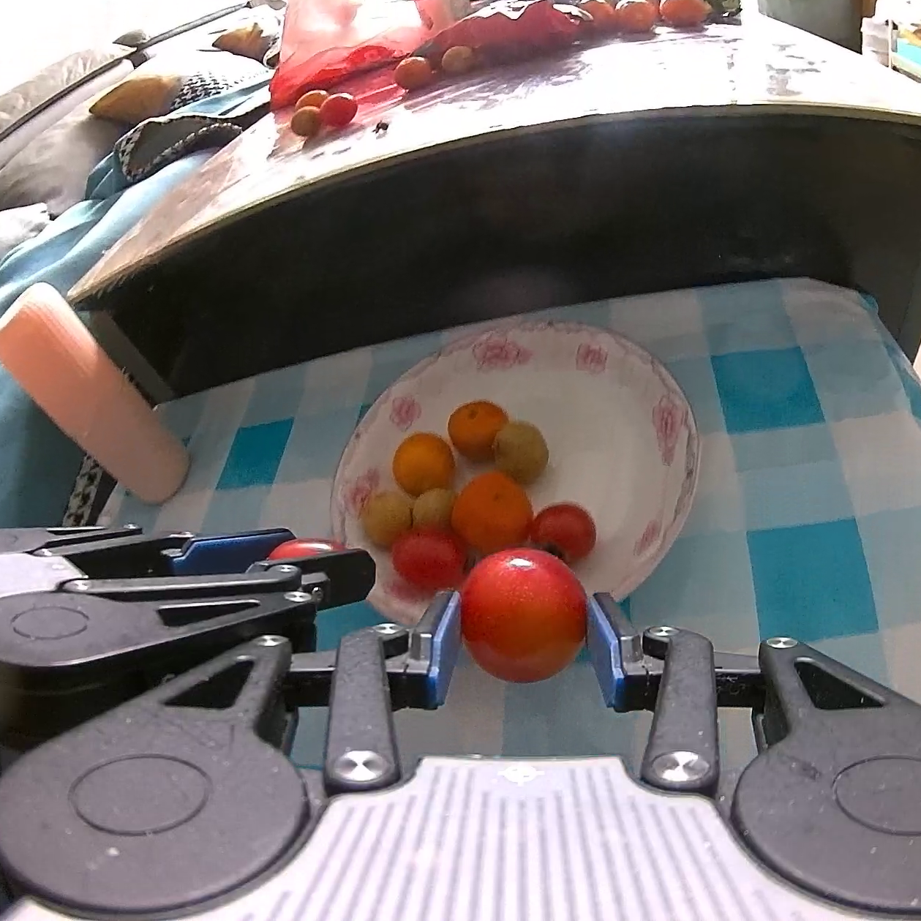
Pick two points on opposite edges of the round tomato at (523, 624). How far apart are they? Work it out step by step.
Physical size ≈ 3.7 cm
Edge pixels: (522, 548), (525, 682)
Apparent size = sqrt((525 - 522)^2 + (682 - 548)^2) = 134 px
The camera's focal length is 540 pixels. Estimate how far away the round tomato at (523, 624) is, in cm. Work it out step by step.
Distance = focal length * physical size / apparent size = 540 * 3.7 / 134 = 14.9 cm
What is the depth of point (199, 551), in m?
0.167
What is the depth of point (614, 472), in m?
0.265
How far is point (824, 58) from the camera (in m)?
0.254
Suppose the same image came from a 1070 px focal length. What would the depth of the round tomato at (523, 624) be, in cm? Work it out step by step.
Distance = focal length * physical size / apparent size = 1070 * 3.7 / 134 = 29.5 cm
